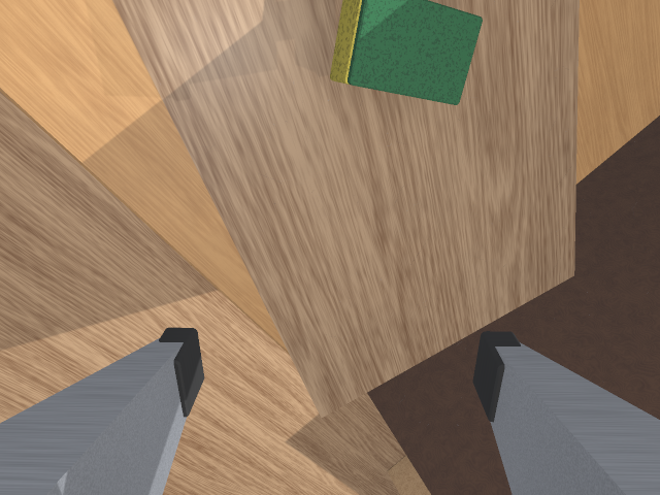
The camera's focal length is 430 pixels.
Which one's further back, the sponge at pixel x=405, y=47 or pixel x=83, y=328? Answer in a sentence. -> Ranking the sponge at pixel x=405, y=47 and pixel x=83, y=328 by depth, the farther comes out as pixel x=83, y=328.
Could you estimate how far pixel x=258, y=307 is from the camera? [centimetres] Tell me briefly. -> From the lens, pixel x=258, y=307 is about 35 centimetres away.
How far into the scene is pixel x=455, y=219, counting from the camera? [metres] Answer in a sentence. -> From where the picture was taken, pixel x=455, y=219 is about 0.39 metres away.
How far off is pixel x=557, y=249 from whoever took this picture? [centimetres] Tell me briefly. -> Measured from the camera, pixel x=557, y=249 is 46 centimetres away.
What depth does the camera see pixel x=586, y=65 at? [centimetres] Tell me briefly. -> Pixel x=586, y=65 appears at a camera distance of 37 centimetres.
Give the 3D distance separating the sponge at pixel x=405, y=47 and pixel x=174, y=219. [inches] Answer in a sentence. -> A straight line from the sponge at pixel x=405, y=47 to pixel x=174, y=219 would be 7 inches long.
